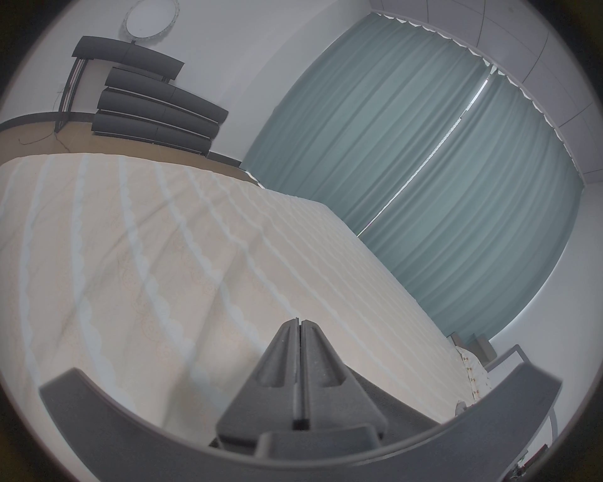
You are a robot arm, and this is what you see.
Depth reading at the spot at [362, 136]? Report lengths in m. Leave out the unit. 1.204
Can you tell me which is farther away, the spot at [430, 149] or the spot at [192, 222]? spot at [430, 149]
depth of the spot at [184, 251]
Report lengths in m. Leave out the unit. 0.185
